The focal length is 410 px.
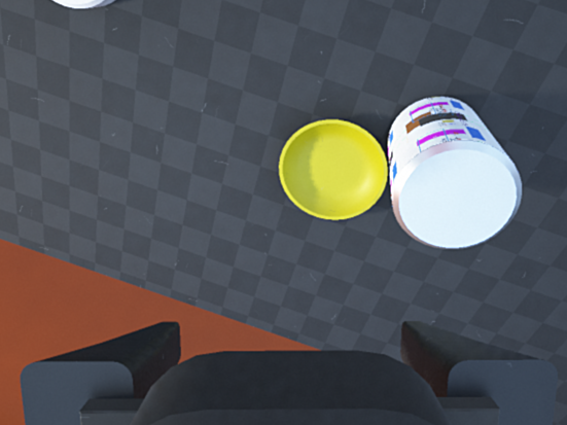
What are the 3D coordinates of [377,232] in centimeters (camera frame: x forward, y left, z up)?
(38.7, -9.0, -1.9)

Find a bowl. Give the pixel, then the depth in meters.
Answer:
[332, 169], 0.361 meters

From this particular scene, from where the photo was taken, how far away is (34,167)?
430 mm

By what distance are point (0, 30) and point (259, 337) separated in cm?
65.6

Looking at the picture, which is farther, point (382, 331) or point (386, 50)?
point (382, 331)

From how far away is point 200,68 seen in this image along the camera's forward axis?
0.344m

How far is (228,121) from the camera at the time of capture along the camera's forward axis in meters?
0.363

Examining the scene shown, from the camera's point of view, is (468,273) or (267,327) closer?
(468,273)

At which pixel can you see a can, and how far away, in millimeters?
[450,175], 233 millimeters

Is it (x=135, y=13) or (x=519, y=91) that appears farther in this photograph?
(x=135, y=13)

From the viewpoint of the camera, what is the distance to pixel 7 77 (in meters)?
0.385

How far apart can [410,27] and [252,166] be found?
17.5cm

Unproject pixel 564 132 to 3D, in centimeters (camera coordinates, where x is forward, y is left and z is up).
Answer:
(31.1, -22.0, 6.2)

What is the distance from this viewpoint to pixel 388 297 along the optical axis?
423mm

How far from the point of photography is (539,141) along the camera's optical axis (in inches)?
12.51

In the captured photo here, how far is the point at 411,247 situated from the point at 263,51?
222mm

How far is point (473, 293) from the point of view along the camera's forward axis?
1.312ft

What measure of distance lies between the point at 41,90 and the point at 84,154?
0.068m

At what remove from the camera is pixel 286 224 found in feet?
1.325
